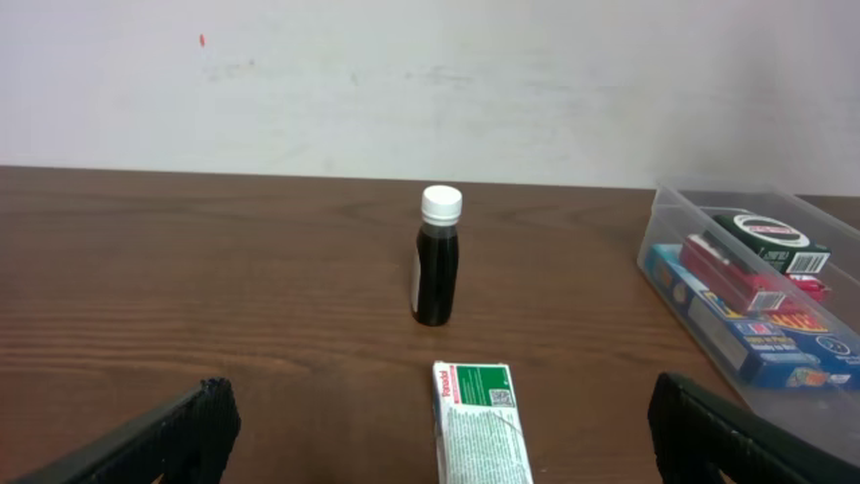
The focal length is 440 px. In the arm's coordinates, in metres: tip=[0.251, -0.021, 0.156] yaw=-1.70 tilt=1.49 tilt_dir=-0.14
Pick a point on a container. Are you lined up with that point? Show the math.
Container: at (784, 355)
Spot straight below the gripper: below the image
Offset right in the image ≈ 0.251 m
Offset up in the image ≈ 0.148 m
Image right, in the arm's axes = (cos(yaw), sin(yaw)) = (cos(-1.70), sin(-1.70)) = (-0.129, -0.992)
Image up, in the arm's axes = (-sin(yaw), cos(yaw)) = (0.992, -0.129)
Move = offset right * image right + offset up * image up = 0.251 * (-0.129, -0.992) + 0.148 * (0.992, -0.129) = (0.114, -0.268) m
Goal = tip + move = (0.251, -0.021) + (0.114, -0.268) = (0.365, -0.289) m
Distance to move = sqrt(0.114^2 + (-0.268)^2) = 0.291 m
Lined up (within 0.02 m)? 0.291 >= 0.02, so no
